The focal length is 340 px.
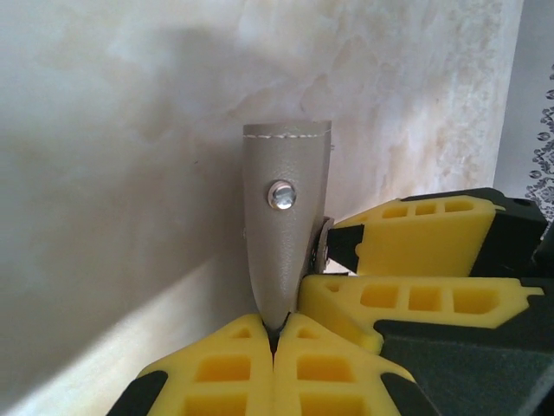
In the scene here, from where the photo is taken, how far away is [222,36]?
0.336 ft

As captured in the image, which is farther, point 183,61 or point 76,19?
point 183,61

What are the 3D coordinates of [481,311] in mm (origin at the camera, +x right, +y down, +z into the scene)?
(54, 26, 86)

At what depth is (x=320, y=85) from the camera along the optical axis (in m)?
0.143

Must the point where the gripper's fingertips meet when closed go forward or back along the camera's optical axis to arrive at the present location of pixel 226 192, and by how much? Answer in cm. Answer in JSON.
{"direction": "forward", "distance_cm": 2.3}

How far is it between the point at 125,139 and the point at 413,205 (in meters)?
0.112

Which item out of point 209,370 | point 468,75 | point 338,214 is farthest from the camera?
point 468,75

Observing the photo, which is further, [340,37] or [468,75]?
[468,75]

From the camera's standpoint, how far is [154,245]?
0.100 m

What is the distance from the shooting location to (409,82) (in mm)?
209

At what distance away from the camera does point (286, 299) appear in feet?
0.278

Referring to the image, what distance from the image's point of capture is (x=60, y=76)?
0.074 meters

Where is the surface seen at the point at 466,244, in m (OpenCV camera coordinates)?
(0.073, 0.013, 0.126)

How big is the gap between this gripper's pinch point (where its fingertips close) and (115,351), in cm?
4.6

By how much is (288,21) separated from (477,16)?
0.253m

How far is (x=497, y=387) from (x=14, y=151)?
4.49 inches

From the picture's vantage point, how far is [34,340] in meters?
0.080

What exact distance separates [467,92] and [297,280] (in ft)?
1.010

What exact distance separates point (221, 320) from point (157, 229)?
47 mm

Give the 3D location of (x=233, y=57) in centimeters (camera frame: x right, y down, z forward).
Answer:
(-1.2, -4.8, 10.7)

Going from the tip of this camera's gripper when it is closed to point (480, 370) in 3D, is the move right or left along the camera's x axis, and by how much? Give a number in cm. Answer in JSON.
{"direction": "right", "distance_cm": 4.4}

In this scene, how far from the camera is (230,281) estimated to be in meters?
0.127

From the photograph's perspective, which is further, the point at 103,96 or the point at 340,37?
the point at 340,37

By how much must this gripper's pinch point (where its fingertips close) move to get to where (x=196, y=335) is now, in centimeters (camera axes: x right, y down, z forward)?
(-2.7, 0.9, 2.5)

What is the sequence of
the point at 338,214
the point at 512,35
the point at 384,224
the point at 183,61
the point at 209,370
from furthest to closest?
the point at 512,35
the point at 338,214
the point at 384,224
the point at 183,61
the point at 209,370

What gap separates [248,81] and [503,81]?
432mm

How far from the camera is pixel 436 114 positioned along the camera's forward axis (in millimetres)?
258
